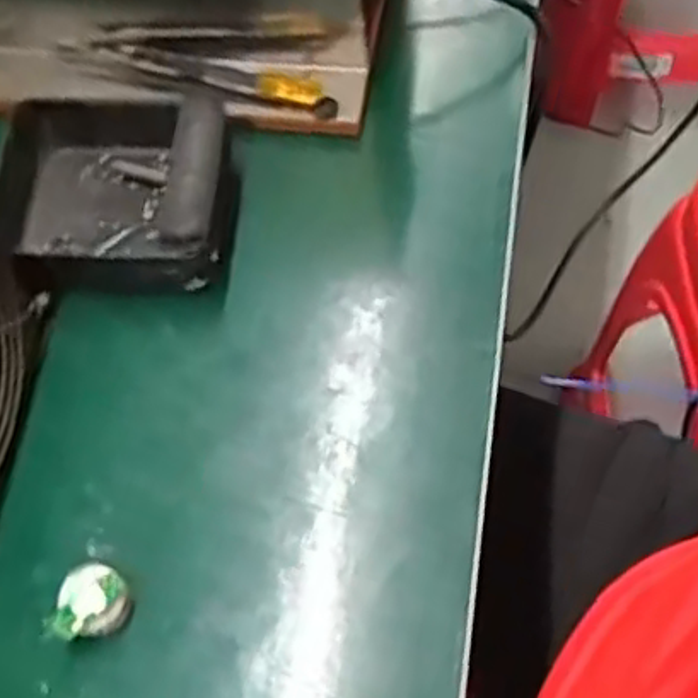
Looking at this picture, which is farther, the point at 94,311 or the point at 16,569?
the point at 94,311

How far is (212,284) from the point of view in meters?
0.414

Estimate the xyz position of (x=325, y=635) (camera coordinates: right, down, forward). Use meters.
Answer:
(-0.009, 0.104, 0.331)

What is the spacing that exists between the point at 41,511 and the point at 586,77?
112.4 cm

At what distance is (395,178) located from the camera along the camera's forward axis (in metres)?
0.449

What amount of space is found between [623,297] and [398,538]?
0.696m

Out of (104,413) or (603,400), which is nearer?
(104,413)

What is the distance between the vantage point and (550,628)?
56.7 cm

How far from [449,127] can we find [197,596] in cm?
24.8

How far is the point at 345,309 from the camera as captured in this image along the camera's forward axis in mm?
405

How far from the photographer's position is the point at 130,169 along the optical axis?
0.446 metres

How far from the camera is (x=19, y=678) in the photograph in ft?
1.101

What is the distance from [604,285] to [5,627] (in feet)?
3.948

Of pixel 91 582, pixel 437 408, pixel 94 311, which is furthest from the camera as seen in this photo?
pixel 94 311

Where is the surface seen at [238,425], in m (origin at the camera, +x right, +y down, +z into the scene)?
(-0.044, 0.032, 0.377)

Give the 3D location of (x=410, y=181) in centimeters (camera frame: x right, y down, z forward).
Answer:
(2.8, -7.2, 44.9)

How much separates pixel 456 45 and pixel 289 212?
0.127 m

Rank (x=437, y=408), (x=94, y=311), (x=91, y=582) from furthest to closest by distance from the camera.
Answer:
1. (x=94, y=311)
2. (x=437, y=408)
3. (x=91, y=582)

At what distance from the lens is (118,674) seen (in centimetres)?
33.3

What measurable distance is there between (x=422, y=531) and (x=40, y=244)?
0.214m

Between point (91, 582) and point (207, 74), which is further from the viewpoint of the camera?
point (207, 74)

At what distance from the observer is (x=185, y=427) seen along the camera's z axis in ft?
1.249

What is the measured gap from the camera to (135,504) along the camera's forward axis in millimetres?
368
